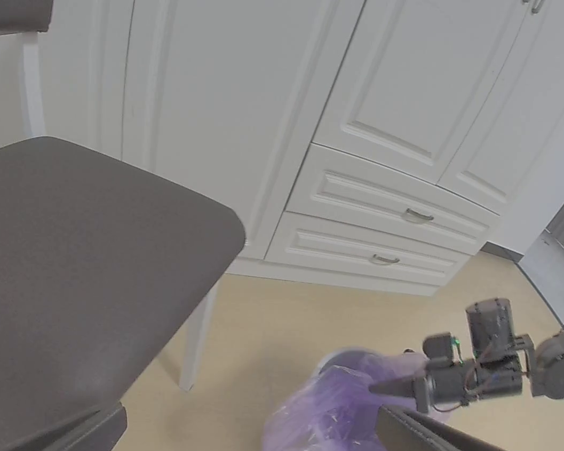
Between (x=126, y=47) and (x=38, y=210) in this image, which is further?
(x=126, y=47)

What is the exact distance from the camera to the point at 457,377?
0.945 feet

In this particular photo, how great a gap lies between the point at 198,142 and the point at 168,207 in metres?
0.347

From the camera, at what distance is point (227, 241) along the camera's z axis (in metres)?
0.259

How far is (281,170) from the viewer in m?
0.644

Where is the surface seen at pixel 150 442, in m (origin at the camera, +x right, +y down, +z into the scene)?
(-0.242, 0.404, 0.381)

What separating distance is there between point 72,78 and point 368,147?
2.115 feet

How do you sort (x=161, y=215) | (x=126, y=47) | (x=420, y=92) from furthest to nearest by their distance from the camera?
(x=420, y=92) → (x=126, y=47) → (x=161, y=215)

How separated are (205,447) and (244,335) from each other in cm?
29.8

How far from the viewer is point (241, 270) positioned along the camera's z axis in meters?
0.828

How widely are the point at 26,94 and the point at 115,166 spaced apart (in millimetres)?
211

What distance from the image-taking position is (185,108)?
52.1 cm

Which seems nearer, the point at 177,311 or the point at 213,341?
the point at 177,311

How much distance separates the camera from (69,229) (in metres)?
0.193

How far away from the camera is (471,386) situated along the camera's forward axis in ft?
0.891

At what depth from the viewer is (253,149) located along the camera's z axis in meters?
0.602

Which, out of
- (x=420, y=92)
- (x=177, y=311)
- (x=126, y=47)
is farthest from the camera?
(x=420, y=92)

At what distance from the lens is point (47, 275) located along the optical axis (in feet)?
0.494

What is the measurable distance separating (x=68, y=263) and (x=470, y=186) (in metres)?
0.953

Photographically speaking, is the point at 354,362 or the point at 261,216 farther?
the point at 261,216

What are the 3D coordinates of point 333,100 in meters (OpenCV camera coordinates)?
(0.110, -0.263, 0.566)

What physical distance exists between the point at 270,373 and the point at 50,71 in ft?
2.692

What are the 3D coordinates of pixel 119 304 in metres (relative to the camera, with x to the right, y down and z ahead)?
(-0.107, 0.050, 0.158)
